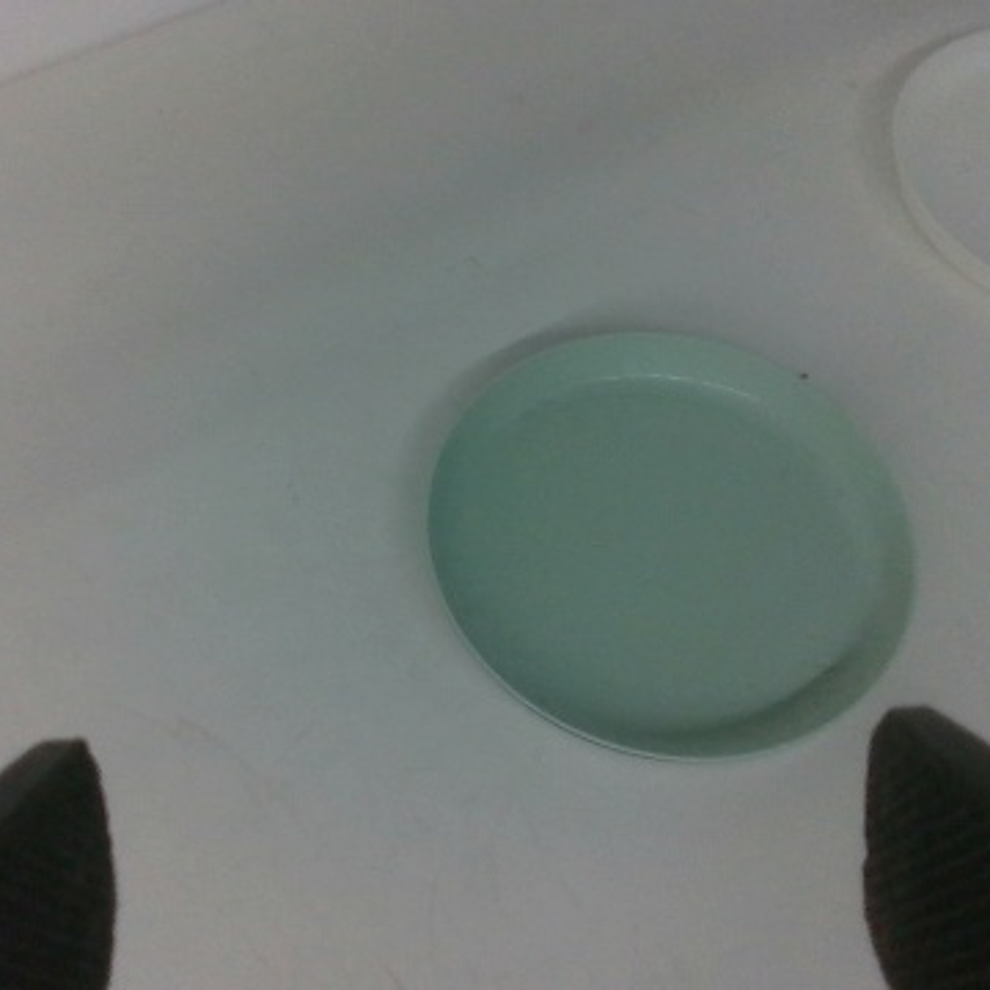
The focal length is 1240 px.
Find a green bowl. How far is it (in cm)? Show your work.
Position in the image: (669, 534)
Edge pixels: (430, 545), (911, 545)
Size in the image = 911 - 430 = 481 px
Actual size: about 18.6 cm
Depth = focal length * actual size / size in the image = 1240 * 18.6 / 481 = 48.0 cm
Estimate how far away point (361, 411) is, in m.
0.526
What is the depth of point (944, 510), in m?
0.501
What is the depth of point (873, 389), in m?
0.533
